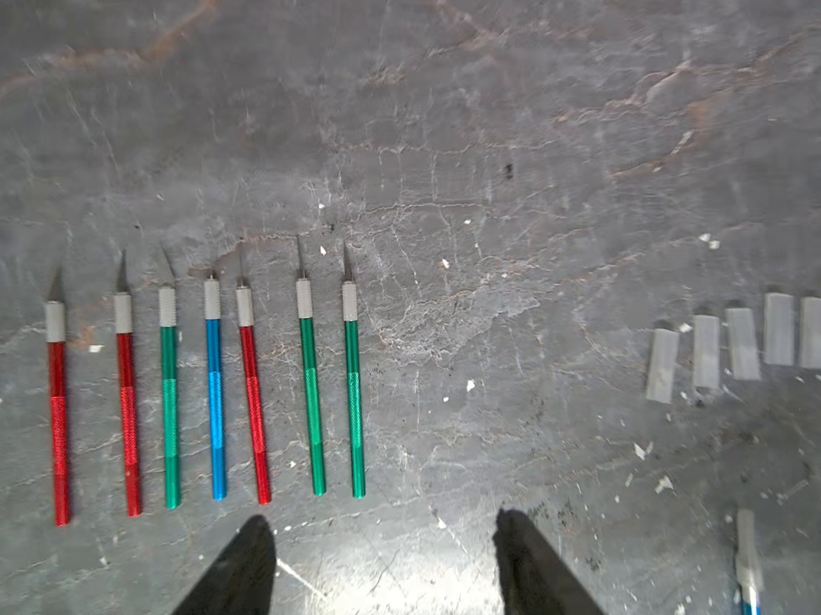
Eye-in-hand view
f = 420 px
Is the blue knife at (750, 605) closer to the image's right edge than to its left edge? yes
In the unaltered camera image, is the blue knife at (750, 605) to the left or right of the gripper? right
